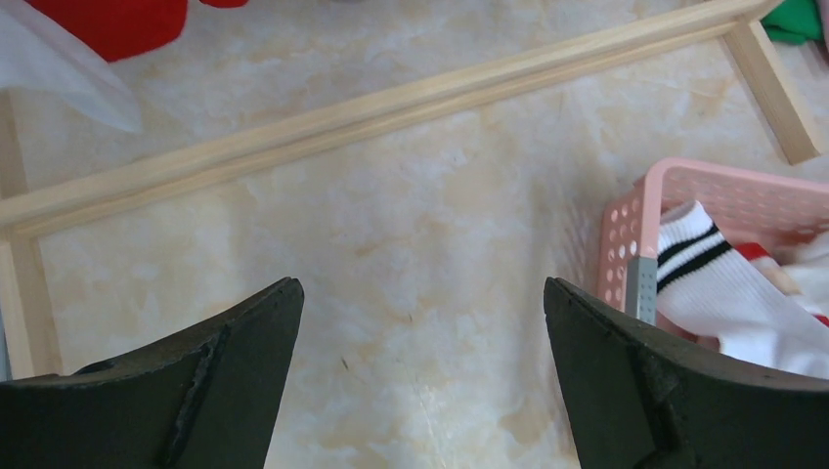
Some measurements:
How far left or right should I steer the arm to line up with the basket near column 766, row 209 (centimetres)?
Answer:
Right 24.0 cm
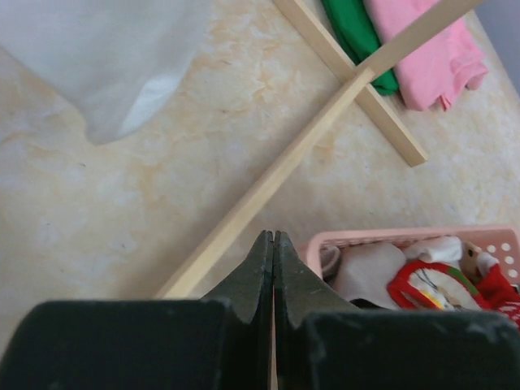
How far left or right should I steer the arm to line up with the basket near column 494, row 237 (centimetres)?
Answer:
Right 25.2 cm
